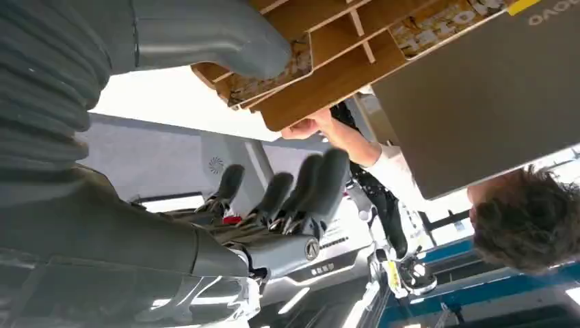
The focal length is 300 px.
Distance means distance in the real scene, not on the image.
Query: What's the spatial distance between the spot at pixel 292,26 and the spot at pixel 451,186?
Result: 19 cm.
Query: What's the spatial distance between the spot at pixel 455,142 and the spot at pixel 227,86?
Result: 21 cm.
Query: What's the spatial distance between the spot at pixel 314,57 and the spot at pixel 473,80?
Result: 17 cm.
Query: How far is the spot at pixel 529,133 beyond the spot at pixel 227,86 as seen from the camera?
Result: 4 cm.
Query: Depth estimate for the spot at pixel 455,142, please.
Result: 27 cm.
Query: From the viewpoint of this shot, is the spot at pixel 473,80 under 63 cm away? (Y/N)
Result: Y.
